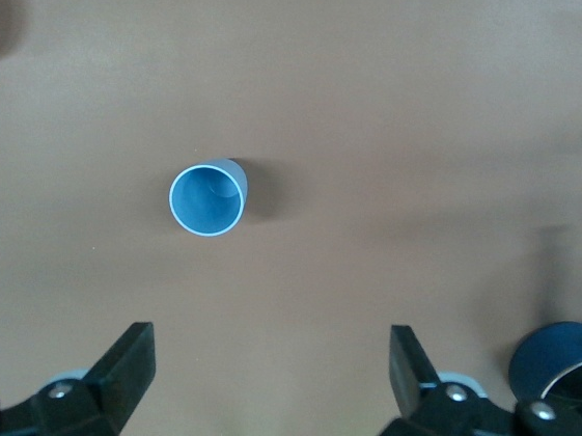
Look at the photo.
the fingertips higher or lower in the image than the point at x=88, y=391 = higher
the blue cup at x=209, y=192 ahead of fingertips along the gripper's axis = 36 cm
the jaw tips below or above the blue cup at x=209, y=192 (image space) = below
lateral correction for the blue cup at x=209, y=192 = left by 11 cm
